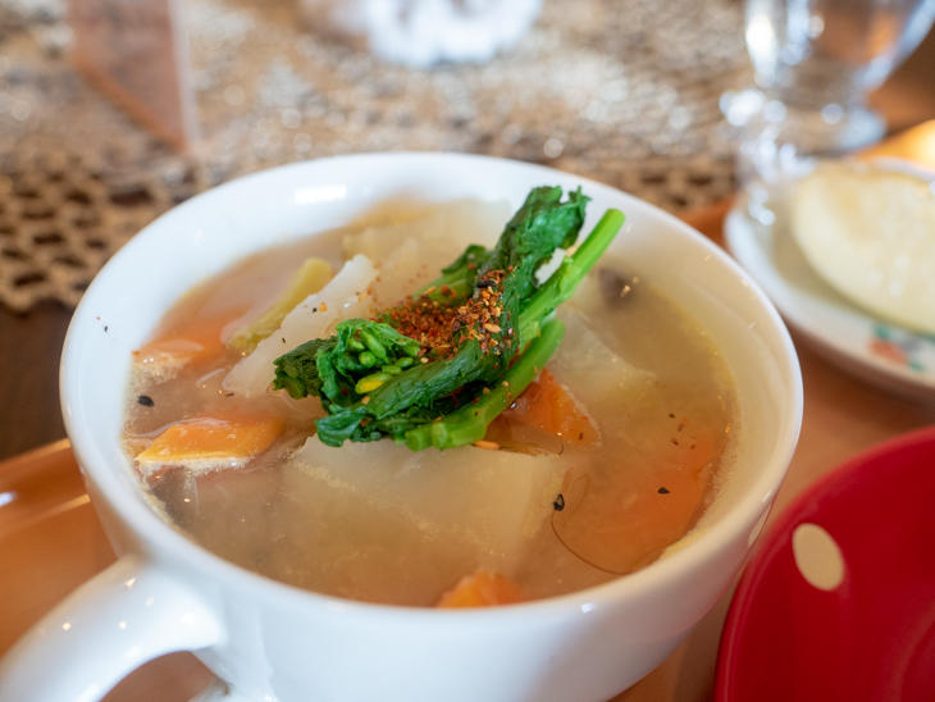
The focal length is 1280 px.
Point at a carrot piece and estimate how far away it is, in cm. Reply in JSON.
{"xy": [637, 505], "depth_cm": 18.3}
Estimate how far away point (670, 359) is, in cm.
21.1
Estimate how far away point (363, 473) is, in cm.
17.6
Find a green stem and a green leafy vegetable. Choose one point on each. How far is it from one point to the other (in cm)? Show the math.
Green stem: at (491, 401), depth ≈ 18.5 cm
Green leafy vegetable: at (456, 336), depth ≈ 18.4 cm
Difference in the image plane ≈ 1.1 cm
Depth difference = 18.5 - 18.4 = 0.1 cm
Distance = √(difference in the image plane² + depth difference²) = √(1.1² + 0.1²) = 1.1 cm
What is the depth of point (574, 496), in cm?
18.4
